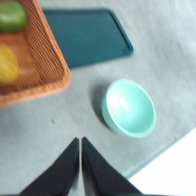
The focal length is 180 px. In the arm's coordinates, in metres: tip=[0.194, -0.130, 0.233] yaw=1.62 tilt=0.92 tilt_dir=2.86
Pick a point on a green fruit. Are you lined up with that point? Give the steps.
Green fruit: at (3, 16)
Spot straight below the gripper: (29, 176)
Error right in the picture ≈ -0.086 m
Error up in the picture ≈ 0.246 m
Picture right, in the arm's axes = (cos(yaw), sin(yaw)) = (cos(1.62), sin(1.62)) = (-0.049, 0.999)
Picture up, in the arm's axes = (-sin(yaw), cos(yaw)) = (-0.999, -0.049)
Move = error right * picture right + error up * picture up = -0.086 * (-0.049, 0.999) + 0.246 * (-0.999, -0.049) = (-0.242, -0.098) m
New position = tip + move = (0.194, -0.130) + (-0.242, -0.098) = (-0.048, -0.228) m
Distance to move = sqrt((-0.242)^2 + (-0.098)^2) = 0.261 m
Lined up (within 0.02 m)? 0.261 >= 0.02, so no
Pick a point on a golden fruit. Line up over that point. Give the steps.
Golden fruit: at (0, 63)
Spot straight below the gripper: (29, 176)
Error right in the picture ≈ -0.073 m
Error up in the picture ≈ 0.151 m
Picture right, in the arm's axes = (cos(yaw), sin(yaw)) = (cos(1.62), sin(1.62)) = (-0.049, 0.999)
Picture up, in the arm's axes = (-sin(yaw), cos(yaw)) = (-0.999, -0.049)
Move = error right * picture right + error up * picture up = -0.073 * (-0.049, 0.999) + 0.151 * (-0.999, -0.049) = (-0.147, -0.080) m
New position = tip + move = (0.194, -0.130) + (-0.147, -0.080) = (0.047, -0.210) m
Distance to move = sqrt((-0.147)^2 + (-0.080)^2) = 0.167 m
Lined up already (within 0.02 m)? 0.167 >= 0.02, so no
